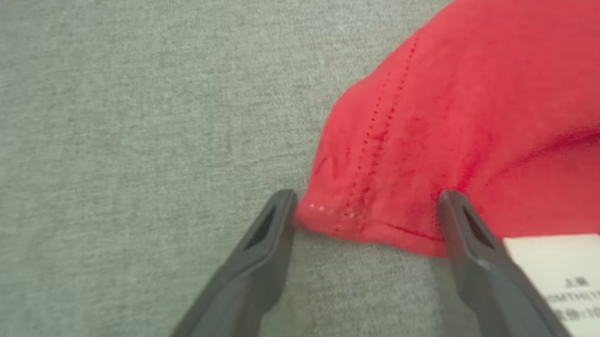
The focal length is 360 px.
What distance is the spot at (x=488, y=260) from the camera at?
Approximately 0.074 meters.
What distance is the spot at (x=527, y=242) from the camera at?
Approximately 0.092 meters.
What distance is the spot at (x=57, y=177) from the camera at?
Approximately 0.115 meters.
